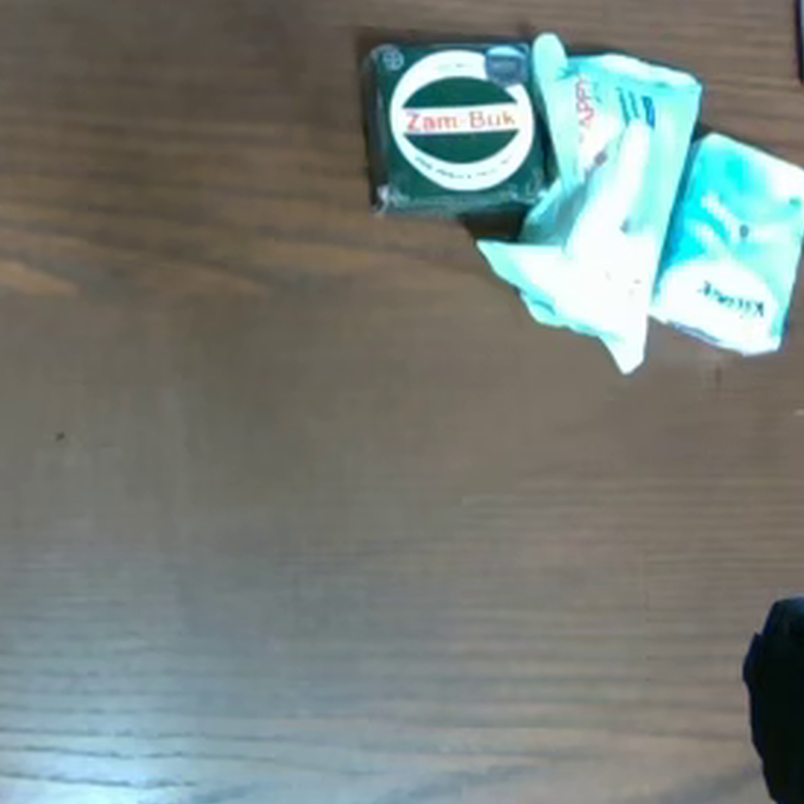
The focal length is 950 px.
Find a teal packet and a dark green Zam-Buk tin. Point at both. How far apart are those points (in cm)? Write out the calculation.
Teal packet: pixel (752, 197), depth ~ 36.4 cm
Dark green Zam-Buk tin: pixel (454, 133), depth ~ 36.1 cm
Offset in the image plane ~ 11.8 cm
Depth offset = 36.4 - 36.1 = 0.3 cm
Total distance = sqrt(offset in the image plane**2 + depth offset**2) = sqrt(11.8**2 + 0.3**2) = 11.8 cm
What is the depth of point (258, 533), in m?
0.355
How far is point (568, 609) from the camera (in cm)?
36.2
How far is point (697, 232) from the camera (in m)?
0.358
